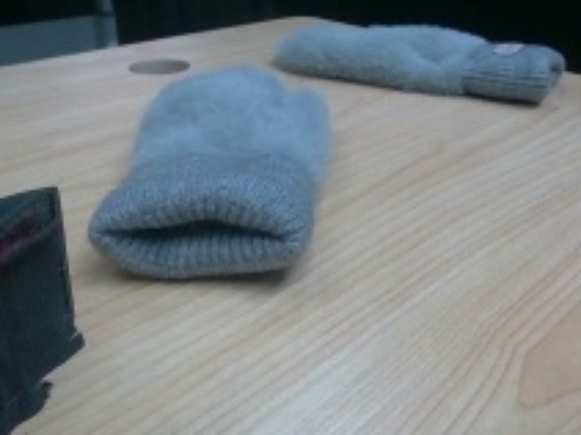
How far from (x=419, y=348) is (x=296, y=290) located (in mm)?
52

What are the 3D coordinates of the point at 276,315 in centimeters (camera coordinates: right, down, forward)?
(-0.5, 3.4, 21.3)

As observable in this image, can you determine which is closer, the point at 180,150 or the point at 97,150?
the point at 180,150

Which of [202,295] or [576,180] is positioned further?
[576,180]

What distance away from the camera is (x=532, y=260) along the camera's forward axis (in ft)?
0.80

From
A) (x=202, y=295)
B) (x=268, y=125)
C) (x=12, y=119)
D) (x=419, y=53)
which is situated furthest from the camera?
(x=419, y=53)

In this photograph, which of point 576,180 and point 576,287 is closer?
point 576,287

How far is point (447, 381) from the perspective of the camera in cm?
18.5

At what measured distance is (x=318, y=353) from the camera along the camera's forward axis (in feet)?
0.64

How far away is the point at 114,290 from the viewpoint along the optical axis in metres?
0.23

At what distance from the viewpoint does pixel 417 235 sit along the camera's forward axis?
0.26m

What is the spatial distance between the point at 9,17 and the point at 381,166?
173.9 centimetres

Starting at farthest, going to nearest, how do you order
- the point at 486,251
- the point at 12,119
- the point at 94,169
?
the point at 12,119 > the point at 94,169 > the point at 486,251

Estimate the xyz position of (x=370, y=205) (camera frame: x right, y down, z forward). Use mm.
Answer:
(38, -6, 286)

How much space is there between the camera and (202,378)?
0.19m

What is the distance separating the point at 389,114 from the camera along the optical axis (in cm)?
39.8

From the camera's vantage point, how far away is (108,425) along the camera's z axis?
169 millimetres

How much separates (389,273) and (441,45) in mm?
269

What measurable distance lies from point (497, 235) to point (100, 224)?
165 millimetres

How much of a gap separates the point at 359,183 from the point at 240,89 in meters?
0.08

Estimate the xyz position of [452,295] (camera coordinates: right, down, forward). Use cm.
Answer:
(6.1, 2.9, 22.4)

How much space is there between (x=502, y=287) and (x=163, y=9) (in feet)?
6.19

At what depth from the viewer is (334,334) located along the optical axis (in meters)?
0.20
